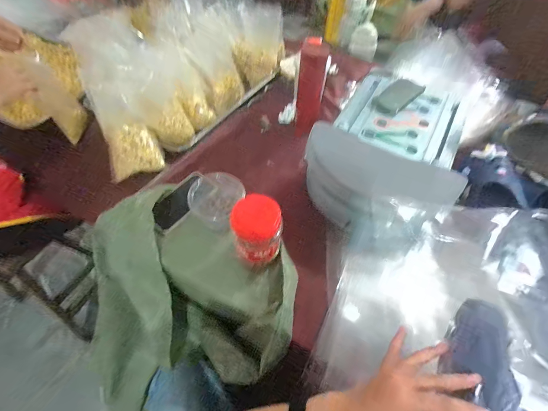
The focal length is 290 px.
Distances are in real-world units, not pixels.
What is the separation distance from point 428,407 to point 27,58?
0.93 metres

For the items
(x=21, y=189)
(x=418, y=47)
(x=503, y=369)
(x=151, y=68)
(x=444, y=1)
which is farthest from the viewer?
(x=444, y=1)

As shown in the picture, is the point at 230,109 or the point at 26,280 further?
the point at 26,280

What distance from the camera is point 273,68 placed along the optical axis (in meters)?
0.88

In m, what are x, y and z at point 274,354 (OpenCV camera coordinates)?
(0.001, 0.257, 0.493)

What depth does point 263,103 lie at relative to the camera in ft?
2.73

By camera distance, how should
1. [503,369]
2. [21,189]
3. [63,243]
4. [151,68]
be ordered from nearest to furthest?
1. [503,369]
2. [151,68]
3. [21,189]
4. [63,243]

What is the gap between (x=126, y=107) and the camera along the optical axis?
2.057 ft

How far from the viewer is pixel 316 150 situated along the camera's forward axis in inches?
23.47

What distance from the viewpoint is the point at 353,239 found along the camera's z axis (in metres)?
0.58

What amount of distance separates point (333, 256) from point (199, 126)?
18.16 inches

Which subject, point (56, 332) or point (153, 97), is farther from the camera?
point (56, 332)

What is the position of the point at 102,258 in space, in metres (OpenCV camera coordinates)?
(-0.381, 0.118, 0.637)

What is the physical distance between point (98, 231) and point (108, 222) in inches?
1.61

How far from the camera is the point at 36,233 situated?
3.208ft

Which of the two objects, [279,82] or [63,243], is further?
[63,243]

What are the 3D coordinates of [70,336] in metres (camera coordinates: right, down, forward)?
(-0.711, 0.457, 1.002)

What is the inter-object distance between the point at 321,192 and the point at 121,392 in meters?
0.78

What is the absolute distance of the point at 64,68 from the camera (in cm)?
90.4

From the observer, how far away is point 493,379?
0.32 meters

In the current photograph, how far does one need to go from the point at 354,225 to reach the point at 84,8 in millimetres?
1267

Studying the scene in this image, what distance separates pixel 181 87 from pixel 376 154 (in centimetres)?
48.4

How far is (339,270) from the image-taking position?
0.56m
